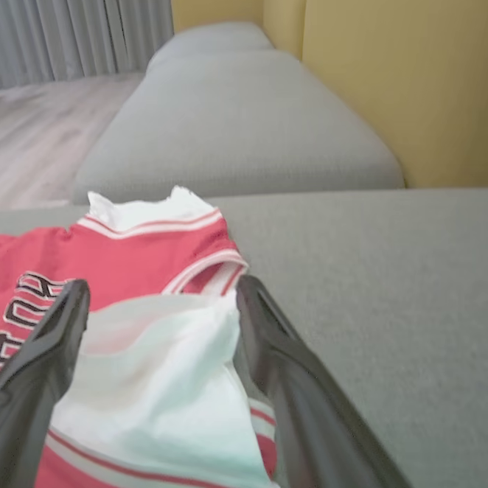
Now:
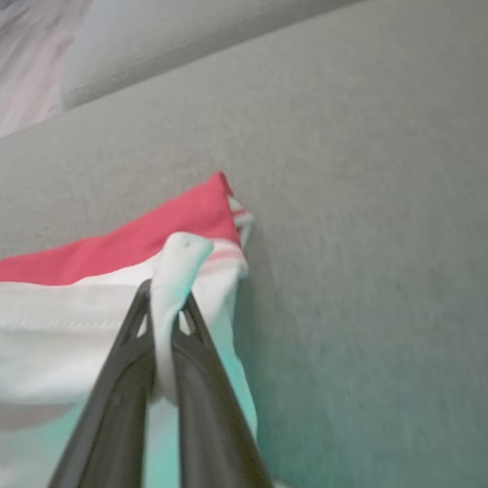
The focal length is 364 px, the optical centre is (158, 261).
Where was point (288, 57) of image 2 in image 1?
[283, 223]
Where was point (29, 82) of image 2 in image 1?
[29, 155]
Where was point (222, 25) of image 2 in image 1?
[226, 173]
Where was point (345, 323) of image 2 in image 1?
hidden
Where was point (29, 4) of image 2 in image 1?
[46, 89]
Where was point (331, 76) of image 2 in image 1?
[316, 249]
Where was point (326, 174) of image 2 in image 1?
[311, 328]
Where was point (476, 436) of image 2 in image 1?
out of view
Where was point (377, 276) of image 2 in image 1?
hidden
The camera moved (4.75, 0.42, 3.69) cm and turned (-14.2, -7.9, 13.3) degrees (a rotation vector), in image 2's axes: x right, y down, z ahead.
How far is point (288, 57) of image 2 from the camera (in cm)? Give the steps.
Same point in image 1: (283, 223)
Lens distortion: small
With the camera's turn undone = (283, 223) rotated by (14.2, 7.9, -13.3) degrees = (328, 84)
Disparity in x = 328 - 288 = 40 px
Pixels from centre = 328 - 158 = 170 px
Depth = (focal length × move right - pixels from centre × move ahead) / disparity = (364 × 4.75 - 170 × 3.69) / 40 = (1729 - 627.3) / 40 = 1101.7 / 40 = 27.5 cm
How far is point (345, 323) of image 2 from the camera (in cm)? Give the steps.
Same point in image 1: hidden, so can't triangulate
Estimated depth ≈ 15.1 cm
